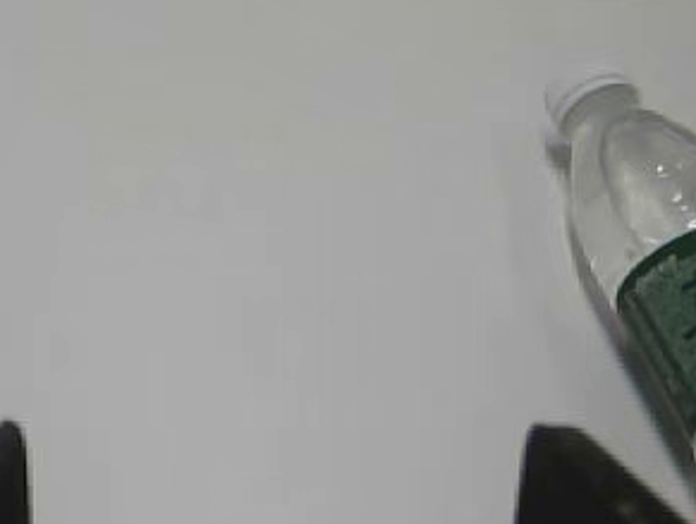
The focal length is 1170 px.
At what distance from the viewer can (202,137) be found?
478 millimetres

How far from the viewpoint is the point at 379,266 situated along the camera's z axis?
43.9 centimetres

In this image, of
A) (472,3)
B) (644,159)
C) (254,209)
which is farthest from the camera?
(472,3)

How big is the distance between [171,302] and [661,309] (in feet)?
0.55

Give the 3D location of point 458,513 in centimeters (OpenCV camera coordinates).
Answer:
(3.4, 7.9, 38.1)

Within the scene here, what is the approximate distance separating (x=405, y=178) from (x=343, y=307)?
6.8cm

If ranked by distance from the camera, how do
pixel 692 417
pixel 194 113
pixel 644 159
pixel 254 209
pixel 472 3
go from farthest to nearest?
pixel 472 3 → pixel 194 113 → pixel 254 209 → pixel 644 159 → pixel 692 417

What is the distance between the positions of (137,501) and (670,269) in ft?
0.61

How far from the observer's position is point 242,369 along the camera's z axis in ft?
1.35

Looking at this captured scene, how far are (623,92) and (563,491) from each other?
353mm

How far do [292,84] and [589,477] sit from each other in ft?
1.33

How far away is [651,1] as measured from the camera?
1.754 feet

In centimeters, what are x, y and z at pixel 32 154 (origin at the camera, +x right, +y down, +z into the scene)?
(-12.9, -4.4, 47.1)

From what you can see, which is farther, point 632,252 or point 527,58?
point 527,58

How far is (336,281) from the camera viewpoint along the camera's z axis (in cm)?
43.5

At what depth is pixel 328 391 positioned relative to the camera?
1.332 ft

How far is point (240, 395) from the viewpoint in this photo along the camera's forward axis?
1.324ft

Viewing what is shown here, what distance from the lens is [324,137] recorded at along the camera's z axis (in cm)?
48.0

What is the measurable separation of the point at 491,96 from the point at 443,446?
0.546ft

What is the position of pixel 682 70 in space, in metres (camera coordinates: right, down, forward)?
(0.140, -0.081, 0.508)

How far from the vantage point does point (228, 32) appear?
1.701ft

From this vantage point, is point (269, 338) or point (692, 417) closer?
point (692, 417)

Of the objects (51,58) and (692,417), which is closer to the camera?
(692,417)
